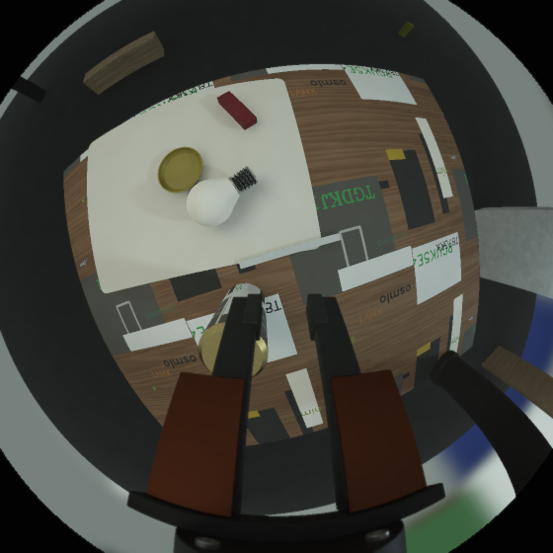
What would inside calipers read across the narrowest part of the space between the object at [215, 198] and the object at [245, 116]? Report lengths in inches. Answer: 3
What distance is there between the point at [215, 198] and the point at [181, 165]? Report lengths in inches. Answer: 4
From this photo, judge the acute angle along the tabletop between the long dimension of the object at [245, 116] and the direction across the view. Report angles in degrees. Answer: 53
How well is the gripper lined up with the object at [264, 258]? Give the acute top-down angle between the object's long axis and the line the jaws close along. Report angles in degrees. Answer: 16
